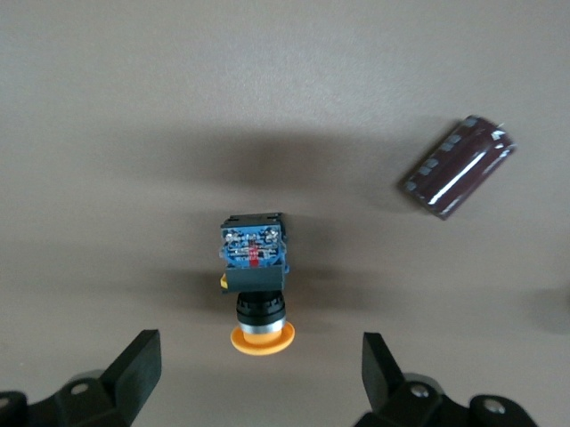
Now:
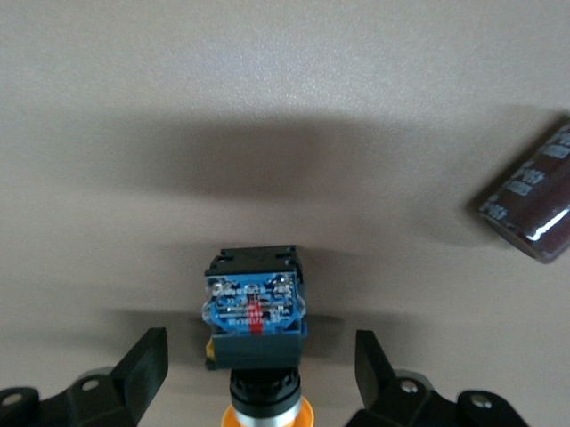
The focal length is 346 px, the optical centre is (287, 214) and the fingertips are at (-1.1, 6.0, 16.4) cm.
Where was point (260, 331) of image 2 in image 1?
[256, 265]
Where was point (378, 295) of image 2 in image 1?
[339, 251]
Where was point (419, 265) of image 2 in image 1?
[367, 227]
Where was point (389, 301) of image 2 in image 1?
[347, 255]
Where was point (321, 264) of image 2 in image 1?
[300, 228]
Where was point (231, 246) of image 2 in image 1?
[237, 214]
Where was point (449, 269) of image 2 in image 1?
[387, 229]
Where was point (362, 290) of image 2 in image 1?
[329, 248]
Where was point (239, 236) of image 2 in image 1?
[242, 207]
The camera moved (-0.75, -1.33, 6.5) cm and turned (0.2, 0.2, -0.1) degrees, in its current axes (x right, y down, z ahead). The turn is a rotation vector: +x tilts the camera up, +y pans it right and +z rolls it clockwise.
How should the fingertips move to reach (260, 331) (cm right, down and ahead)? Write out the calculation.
Same point in image 1: (256, 265)
Lens distortion: small
With the camera's turn undone = (256, 265) rotated by (-0.2, -0.2, 0.1) degrees = (255, 266)
Parallax in y = 266 - 331 = -65 px
Pixels from centre = 266 - 214 = 52 px
Depth = (focal length × move down - pixels from centre × move ahead) / parallax = (346 × (-1.33) - 52 × 6.5) / (-65) = (-460.18 - 338) / (-65) = -798.18 / (-65) = 12.3 cm
Right of the camera = (x - centre x) × depth / focal length = (260 - 287) × 12.3 / 346 = -1.0 cm
Down from the camera = (y - centre y) × depth / focal length = (331 - 214) × 12.3 / 346 = 4.2 cm
From the fingertips = (right, down, depth) - fingertips = (-1.0, 4.2, 12.3) - (-1.1, 6.0, 16.4) = (0.1, -1.8, -4.1) cm
If I closed now, would that point be between the fingertips? no
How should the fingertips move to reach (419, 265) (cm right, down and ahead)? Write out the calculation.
Same point in image 1: (367, 227)
Lens distortion: small
With the camera's turn undone = (367, 227) rotated by (-0.2, -0.2, 0.1) degrees = (366, 228)
Parallax in x = 366 - 419 = -53 px
Pixels from centre = 366 - 287 = 79 px
Depth = (focal length × move right - pixels from centre × move ahead) / parallax = (346 × (-0.75) - 79 × 6.5) / (-53) = (-259.5 - 513.5) / (-53) = -773 / (-53) = 14.6 cm
Right of the camera = (x - centre x) × depth / focal length = (419 - 287) × 14.6 / 346 = 5.6 cm
Down from the camera = (y - centre y) × depth / focal length = (265 - 214) × 14.6 / 346 = 2.2 cm
From the fingertips = (right, down, depth) - fingertips = (5.6, 2.2, 14.6) - (-1.1, 6.0, 16.4) = (6.7, -3.8, -1.8) cm
If I closed now, would that point be between the fingertips? no
